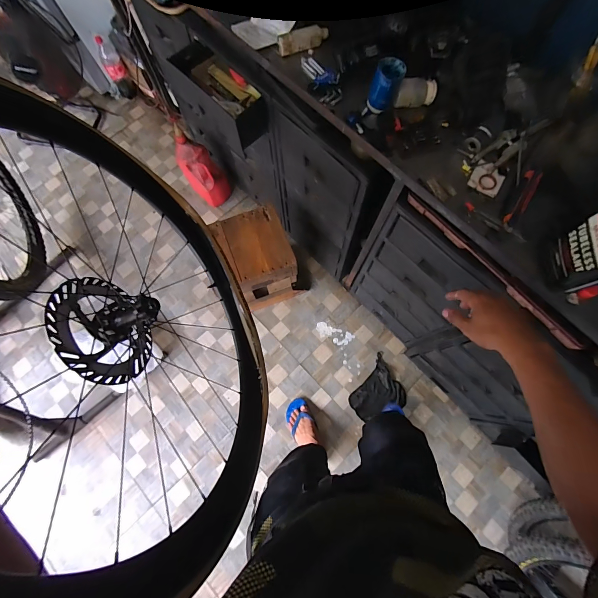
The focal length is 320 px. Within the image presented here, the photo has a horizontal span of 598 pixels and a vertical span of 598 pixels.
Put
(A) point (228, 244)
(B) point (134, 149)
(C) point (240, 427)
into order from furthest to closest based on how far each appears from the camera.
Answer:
(B) point (134, 149)
(A) point (228, 244)
(C) point (240, 427)

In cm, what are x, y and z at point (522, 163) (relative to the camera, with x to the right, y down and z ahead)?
(45.4, -27.7, 65.4)

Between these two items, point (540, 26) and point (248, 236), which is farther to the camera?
point (248, 236)

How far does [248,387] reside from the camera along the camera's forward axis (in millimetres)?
630

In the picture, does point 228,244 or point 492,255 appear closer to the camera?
point 492,255

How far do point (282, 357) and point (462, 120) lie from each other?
1.06m

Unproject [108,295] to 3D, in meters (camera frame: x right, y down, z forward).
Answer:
(-0.269, -0.005, 0.454)

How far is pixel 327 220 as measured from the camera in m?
1.13

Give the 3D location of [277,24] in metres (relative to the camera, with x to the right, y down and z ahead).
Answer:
(-0.050, -0.638, 0.748)

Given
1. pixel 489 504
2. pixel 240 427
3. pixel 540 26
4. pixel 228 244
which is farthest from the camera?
pixel 489 504

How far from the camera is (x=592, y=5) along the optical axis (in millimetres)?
574

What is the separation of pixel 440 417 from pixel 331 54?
53.20 inches

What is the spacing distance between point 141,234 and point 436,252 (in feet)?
4.44

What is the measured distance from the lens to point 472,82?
2.181 feet

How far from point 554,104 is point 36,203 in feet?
6.57

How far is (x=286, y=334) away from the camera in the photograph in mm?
1439

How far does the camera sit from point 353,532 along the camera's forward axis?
345 millimetres

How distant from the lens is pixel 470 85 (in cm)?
66.8

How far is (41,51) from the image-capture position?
62.52 inches

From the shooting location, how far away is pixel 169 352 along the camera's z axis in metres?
1.42

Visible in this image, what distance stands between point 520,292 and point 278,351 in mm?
959

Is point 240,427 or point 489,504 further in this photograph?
point 489,504

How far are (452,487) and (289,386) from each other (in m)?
0.76
